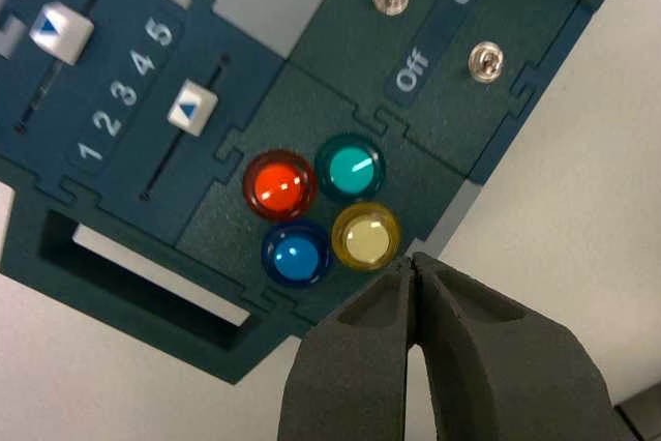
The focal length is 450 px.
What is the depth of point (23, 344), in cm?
28.8
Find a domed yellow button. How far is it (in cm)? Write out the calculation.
Location: (366, 237)
Opposite edges: (331, 236), (400, 236)
Span in pixels = 400 − 331 = 69 px
Actual span ≈ 3.3 cm
Depth = focal length × actual span / span in pixels = 450 × 3.3 / 69 = 21.5 cm
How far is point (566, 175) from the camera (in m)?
0.32
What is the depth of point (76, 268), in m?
0.20
